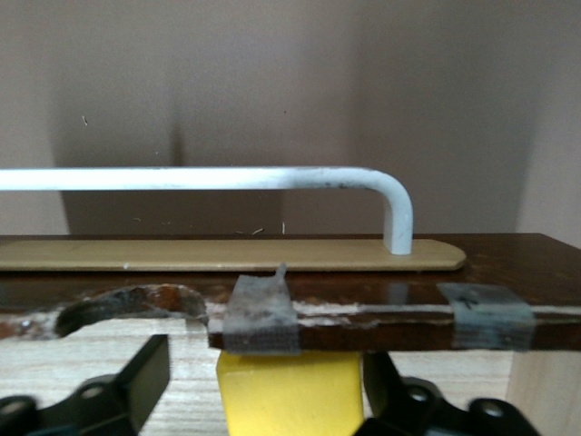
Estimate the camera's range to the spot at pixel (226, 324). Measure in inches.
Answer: 3.7
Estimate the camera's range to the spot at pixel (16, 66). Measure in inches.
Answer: 9.9
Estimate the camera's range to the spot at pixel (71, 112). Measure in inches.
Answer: 10.2
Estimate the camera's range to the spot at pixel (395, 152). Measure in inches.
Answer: 10.4
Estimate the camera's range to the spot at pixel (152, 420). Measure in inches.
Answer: 7.6
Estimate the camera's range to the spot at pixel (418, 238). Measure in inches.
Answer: 6.0
